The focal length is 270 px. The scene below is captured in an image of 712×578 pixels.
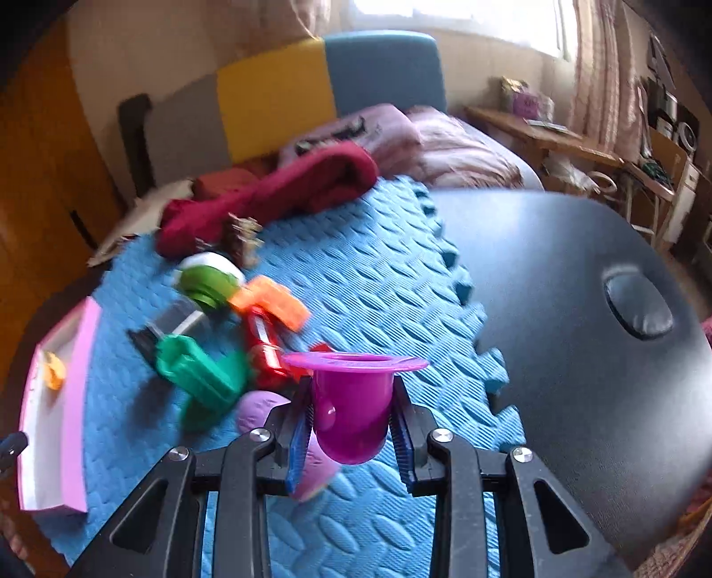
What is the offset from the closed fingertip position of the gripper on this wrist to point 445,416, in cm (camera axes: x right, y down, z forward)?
(5.9, 3.0, 2.6)

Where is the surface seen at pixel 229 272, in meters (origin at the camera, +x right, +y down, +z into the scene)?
(-0.101, -0.032, 0.213)

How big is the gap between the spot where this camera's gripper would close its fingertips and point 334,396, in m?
0.04

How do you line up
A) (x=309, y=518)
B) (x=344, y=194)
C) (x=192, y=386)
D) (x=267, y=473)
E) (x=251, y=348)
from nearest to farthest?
1. (x=267, y=473)
2. (x=309, y=518)
3. (x=192, y=386)
4. (x=251, y=348)
5. (x=344, y=194)

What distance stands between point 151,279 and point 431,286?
1.150 ft

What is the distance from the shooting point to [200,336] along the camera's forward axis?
204mm

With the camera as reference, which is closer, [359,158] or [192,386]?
[192,386]

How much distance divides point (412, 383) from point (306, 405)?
0.312ft

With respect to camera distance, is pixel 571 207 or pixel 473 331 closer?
pixel 473 331

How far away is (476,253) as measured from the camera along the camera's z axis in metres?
0.26

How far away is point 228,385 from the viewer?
16.7cm

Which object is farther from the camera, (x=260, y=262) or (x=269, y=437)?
(x=260, y=262)

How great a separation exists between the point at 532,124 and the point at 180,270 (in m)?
1.11

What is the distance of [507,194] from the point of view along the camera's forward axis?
13.94 inches

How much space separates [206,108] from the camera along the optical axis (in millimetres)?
646

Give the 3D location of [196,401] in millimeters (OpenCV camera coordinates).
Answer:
(-113, 67, 170)

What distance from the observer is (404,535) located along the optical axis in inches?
4.34

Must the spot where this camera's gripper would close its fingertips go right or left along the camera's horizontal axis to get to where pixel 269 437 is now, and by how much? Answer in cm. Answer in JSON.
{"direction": "left", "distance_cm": 2.6}

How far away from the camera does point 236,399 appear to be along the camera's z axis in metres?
0.18

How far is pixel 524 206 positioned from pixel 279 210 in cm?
34.6

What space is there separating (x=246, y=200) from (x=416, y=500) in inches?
13.88

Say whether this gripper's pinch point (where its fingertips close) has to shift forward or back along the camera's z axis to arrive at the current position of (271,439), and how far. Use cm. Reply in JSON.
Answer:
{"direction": "back", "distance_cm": 5.3}

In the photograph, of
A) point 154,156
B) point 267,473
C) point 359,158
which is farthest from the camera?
point 154,156

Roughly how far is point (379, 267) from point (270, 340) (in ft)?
0.40

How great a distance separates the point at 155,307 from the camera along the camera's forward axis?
26.0cm

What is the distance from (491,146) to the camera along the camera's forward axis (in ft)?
1.68

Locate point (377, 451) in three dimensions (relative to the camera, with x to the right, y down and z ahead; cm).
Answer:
(1.1, 5.8, 10.1)
